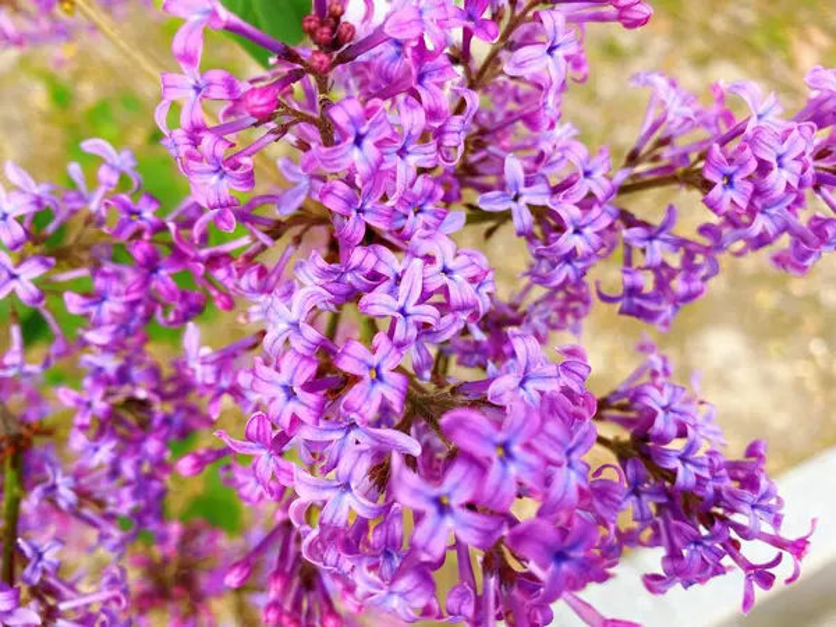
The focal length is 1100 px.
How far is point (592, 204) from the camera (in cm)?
18.7
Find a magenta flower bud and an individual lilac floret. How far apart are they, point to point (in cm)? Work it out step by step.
Magenta flower bud: at (198, 460), depth ≈ 21.3 cm
Individual lilac floret: at (446, 509), depth ≈ 14.8 cm
Difference across the image ≈ 4.6 cm
Depth difference = 21.3 - 14.8 = 6.5 cm
Total distance = √(difference across the image² + depth difference²) = √(4.6² + 6.5²) = 8.0 cm
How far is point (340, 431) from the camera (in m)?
0.162
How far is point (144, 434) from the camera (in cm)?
23.4
